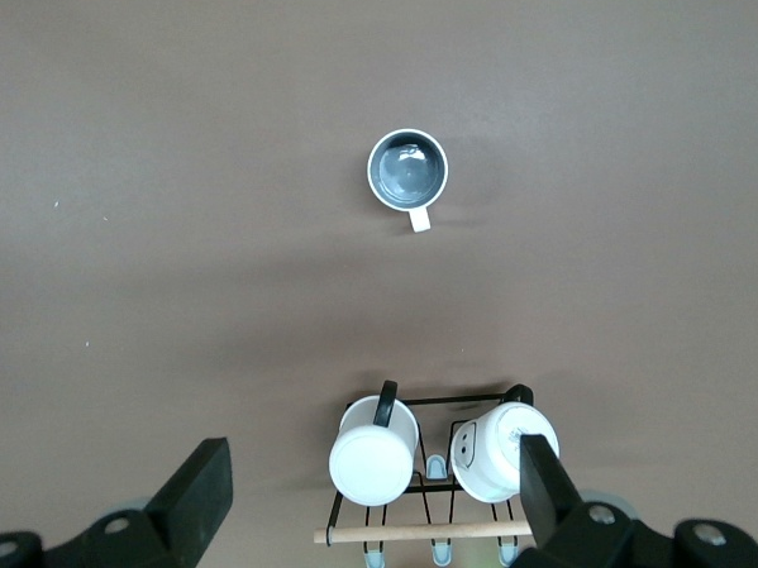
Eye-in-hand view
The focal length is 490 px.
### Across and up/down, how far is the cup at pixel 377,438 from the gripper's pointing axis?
Left: 1.7 cm, then down: 15.2 cm.

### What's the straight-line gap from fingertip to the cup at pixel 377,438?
35.2 cm.

